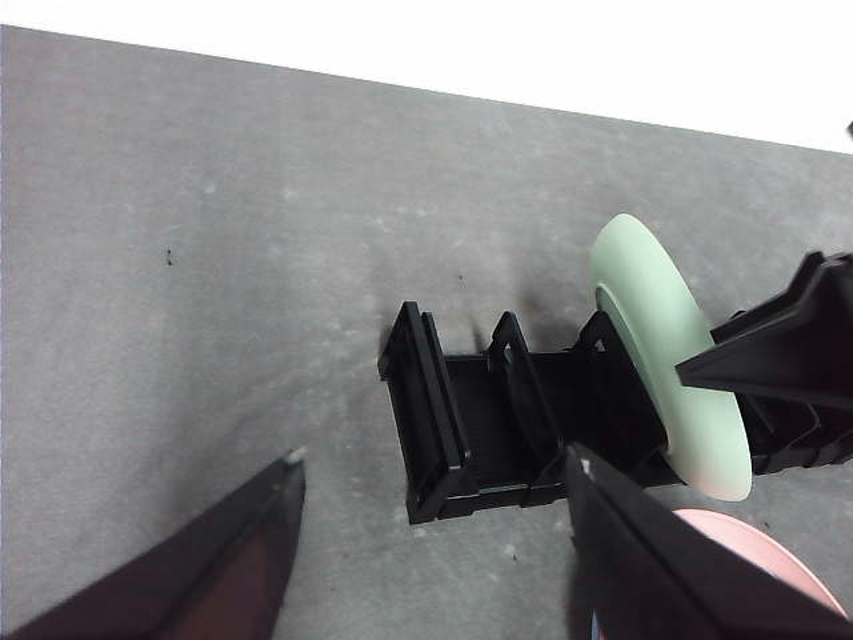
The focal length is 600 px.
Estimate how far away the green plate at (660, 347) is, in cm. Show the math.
Actual size ≈ 18.4 cm
Edges: (609, 221), (736, 500)
Apparent size = √((736 − 609)² + (500 − 221)²) = 307 px
Distance = focal length × actual size / apparent size = 600 × 18.4 / 307 = 36.0 cm
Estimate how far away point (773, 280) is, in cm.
67.4
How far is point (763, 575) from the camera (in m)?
0.076
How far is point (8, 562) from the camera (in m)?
0.313
